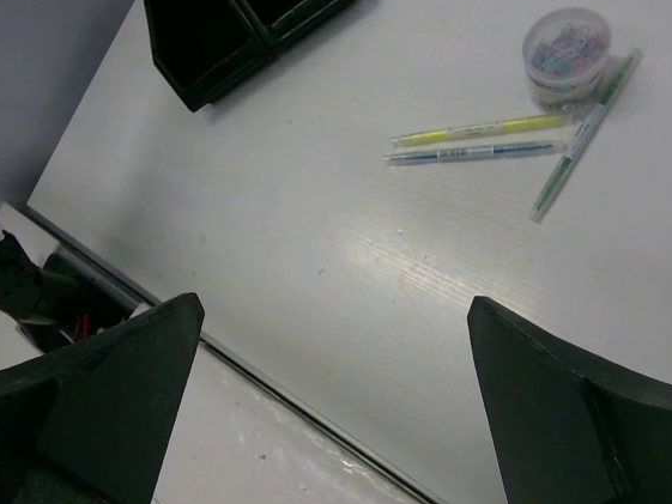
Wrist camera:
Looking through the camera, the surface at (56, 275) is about 21.7 in away.
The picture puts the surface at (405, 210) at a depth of 16.1 in.
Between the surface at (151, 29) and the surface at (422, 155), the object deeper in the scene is the surface at (151, 29).
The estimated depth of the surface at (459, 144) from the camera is 15.9 in.
